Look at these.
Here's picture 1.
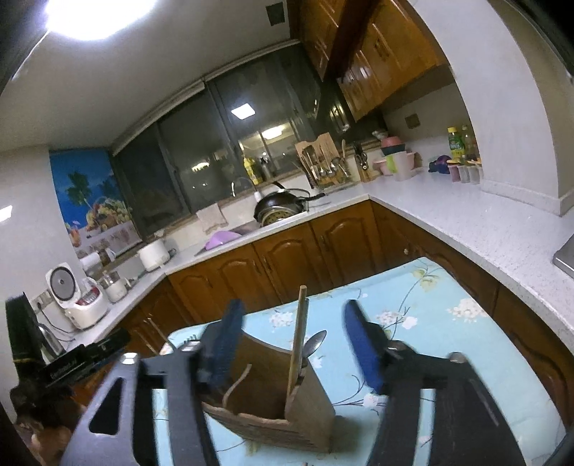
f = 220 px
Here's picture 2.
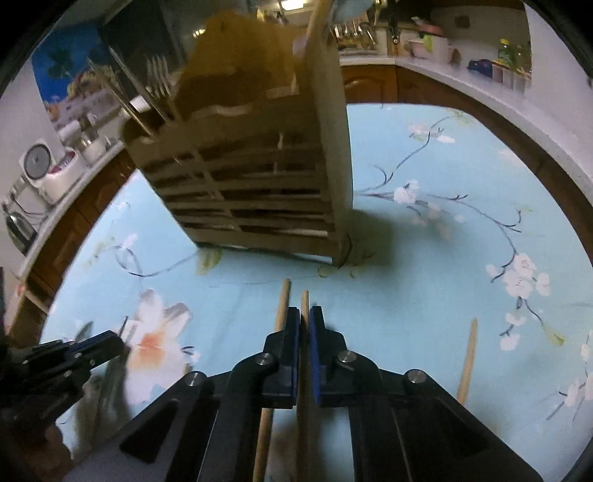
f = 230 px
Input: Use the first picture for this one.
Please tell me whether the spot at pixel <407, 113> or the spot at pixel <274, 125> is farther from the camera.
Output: the spot at pixel <274, 125>
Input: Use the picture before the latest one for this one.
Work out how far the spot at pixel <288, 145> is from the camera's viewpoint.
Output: 64.9 in
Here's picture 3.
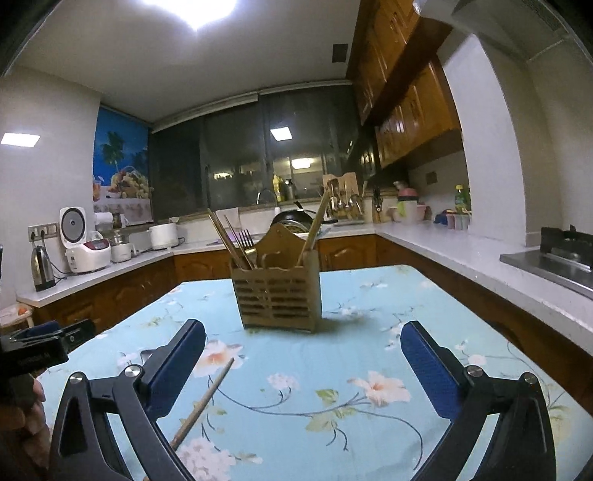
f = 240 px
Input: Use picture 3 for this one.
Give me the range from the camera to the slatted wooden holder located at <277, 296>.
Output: 14.7 in
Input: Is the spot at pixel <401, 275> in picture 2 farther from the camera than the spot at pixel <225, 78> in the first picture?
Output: no
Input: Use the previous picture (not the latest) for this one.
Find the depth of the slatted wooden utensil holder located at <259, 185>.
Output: 4.7 in
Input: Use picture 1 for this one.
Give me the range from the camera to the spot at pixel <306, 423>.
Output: 6.0 in
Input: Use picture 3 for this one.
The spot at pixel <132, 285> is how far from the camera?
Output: 42.7 in
